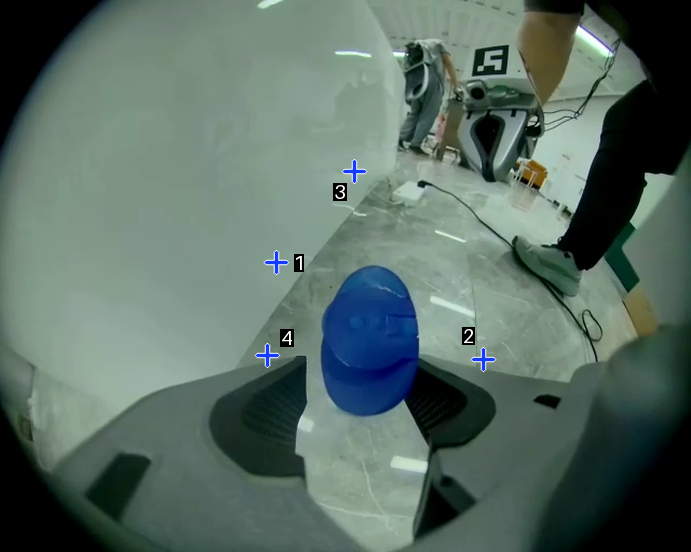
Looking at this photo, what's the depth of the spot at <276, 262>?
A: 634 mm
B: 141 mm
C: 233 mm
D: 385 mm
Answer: C
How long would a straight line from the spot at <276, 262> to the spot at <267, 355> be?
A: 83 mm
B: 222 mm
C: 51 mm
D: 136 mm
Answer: D
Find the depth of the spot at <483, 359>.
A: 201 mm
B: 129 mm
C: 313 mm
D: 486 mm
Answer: A
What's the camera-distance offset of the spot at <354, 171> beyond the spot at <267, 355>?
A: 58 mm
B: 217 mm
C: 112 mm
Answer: B
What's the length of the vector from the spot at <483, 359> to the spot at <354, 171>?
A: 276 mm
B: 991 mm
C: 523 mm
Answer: C
